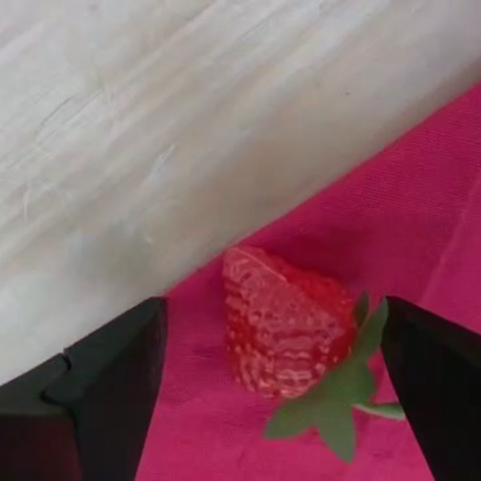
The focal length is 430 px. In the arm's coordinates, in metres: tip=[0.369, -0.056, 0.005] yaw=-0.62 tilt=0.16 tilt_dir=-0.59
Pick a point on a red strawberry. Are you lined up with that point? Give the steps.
Red strawberry: at (289, 305)
Spot straight below the gripper: (277, 319)
Offset right in the image ≈ -0.001 m
Offset up in the image ≈ 0.010 m
Image right, in the arm's axes = (cos(yaw), sin(yaw)) = (cos(-0.62), sin(-0.62)) = (0.814, -0.581)
Image up, in the arm's axes = (-sin(yaw), cos(yaw)) = (0.581, 0.814)
Move = offset right × image right + offset up × image up = -0.001 × (0.814, -0.581) + 0.010 × (0.581, 0.814) = (0.005, 0.009) m
Target = tip + move = (0.369, -0.056) + (0.005, 0.009) = (0.374, -0.047) m
Length of the move = √(0.005² + 0.009²) = 0.010 m
Lined up (within 0.02 m)? 0.010 < 0.02, so yes
